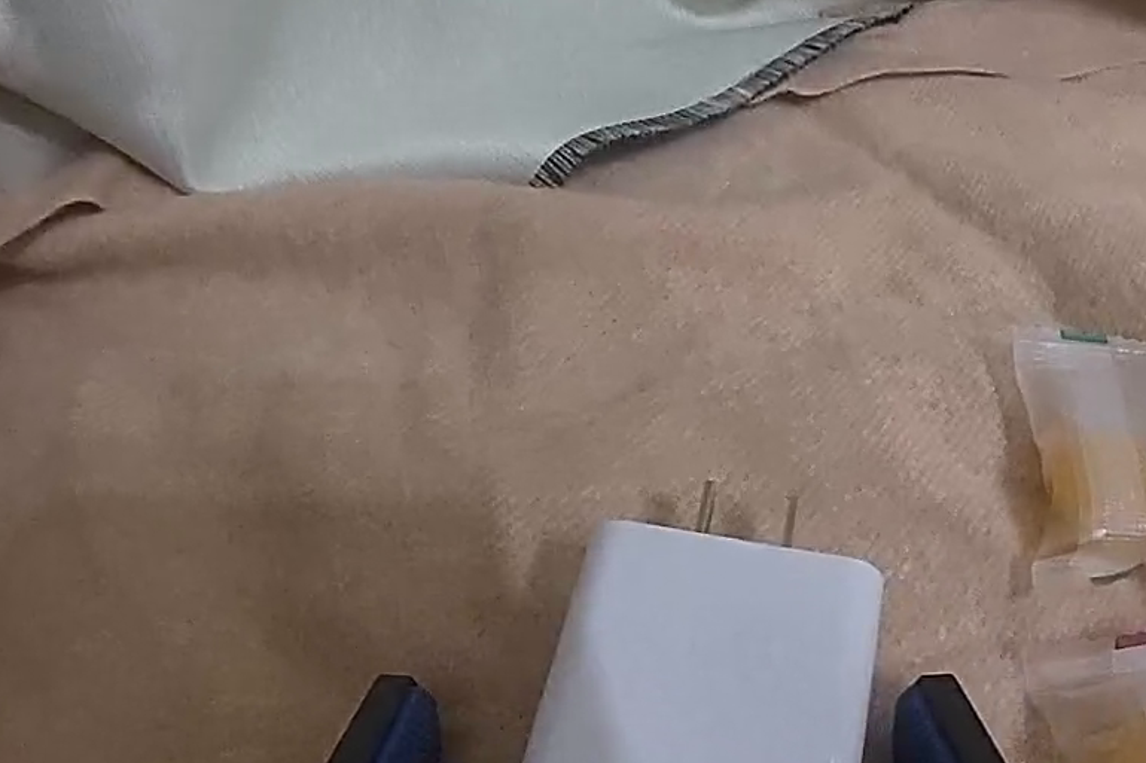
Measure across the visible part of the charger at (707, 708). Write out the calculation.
True span ≈ 3.7 cm
Edges: (548, 675), (864, 742)
Span in the image = √((864 − 548)² + (742 − 675)²) = 323 px
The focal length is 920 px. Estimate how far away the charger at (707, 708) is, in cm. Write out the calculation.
Depth = focal length × true span / span in the image = 920 × 3.7 / 323 = 10.5 cm
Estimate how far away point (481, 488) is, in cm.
14.7
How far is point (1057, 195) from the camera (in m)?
0.194
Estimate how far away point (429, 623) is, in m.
0.132
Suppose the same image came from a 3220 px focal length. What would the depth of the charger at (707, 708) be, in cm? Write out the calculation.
Depth = focal length × true span / span in the image = 3220 × 3.7 / 323 = 36.9 cm
